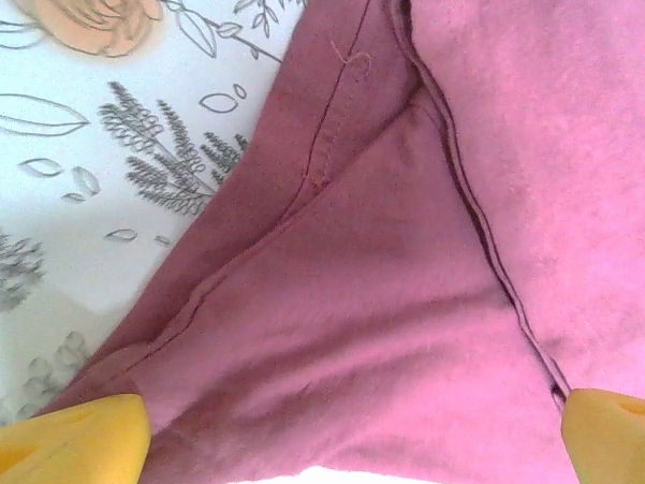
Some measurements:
If this photo were flipped horizontally, would the leaf-printed desk covering @ (x=132, y=104) appear on the right or left side of the gripper?
right

To slide the cloth @ (x=442, y=222) to the nearest side edge of the photo, which way should it move, right or left?
right

